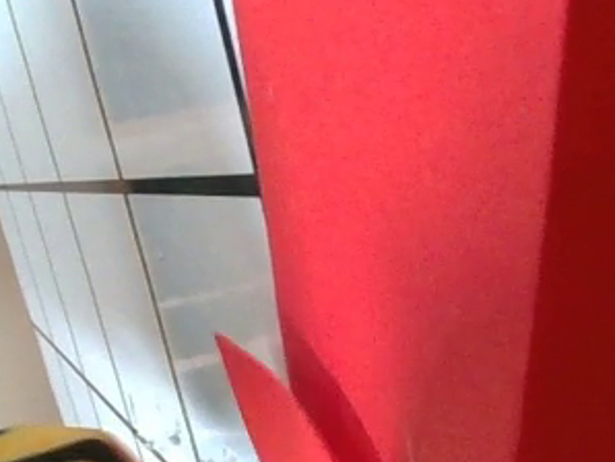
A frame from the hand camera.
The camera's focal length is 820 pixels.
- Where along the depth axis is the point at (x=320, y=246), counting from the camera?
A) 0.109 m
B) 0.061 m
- A) 0.109 m
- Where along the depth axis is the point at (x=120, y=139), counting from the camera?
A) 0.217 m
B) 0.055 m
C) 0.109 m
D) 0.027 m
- A) 0.217 m
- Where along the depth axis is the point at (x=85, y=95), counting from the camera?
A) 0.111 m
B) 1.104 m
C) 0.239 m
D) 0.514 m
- C) 0.239 m
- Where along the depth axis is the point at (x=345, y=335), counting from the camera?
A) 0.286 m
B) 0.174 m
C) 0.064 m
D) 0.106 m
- D) 0.106 m
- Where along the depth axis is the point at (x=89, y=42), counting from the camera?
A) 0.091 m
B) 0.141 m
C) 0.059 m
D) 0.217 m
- D) 0.217 m
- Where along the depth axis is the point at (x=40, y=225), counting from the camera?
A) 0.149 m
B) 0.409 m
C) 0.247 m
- B) 0.409 m
